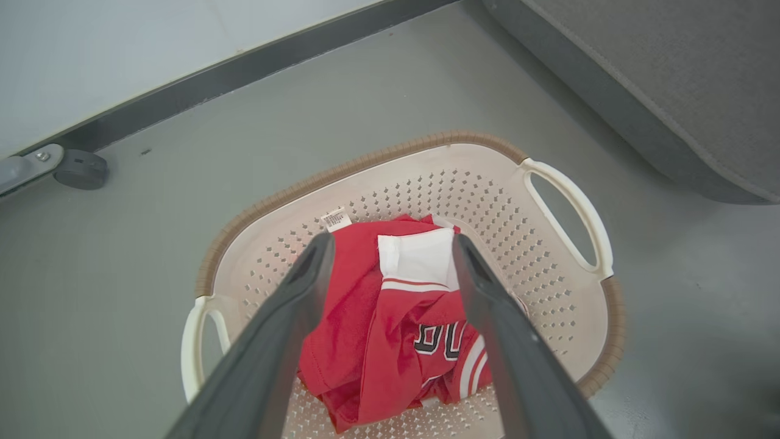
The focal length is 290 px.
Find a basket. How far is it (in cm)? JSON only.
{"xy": [453, 174], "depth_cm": 30.1}
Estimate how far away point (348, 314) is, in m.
0.279
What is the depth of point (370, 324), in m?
0.260
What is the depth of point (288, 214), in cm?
25.3
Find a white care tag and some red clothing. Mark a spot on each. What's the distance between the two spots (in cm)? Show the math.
White care tag: at (337, 220), depth ≈ 29.8 cm
Red clothing: at (393, 349), depth ≈ 25.1 cm
Difference across the image ≈ 12.7 cm
Depth difference = 29.8 - 25.1 = 4.7 cm
Distance = √(difference across the image² + depth difference²) = √(12.7² + 4.7²) = 13.5 cm
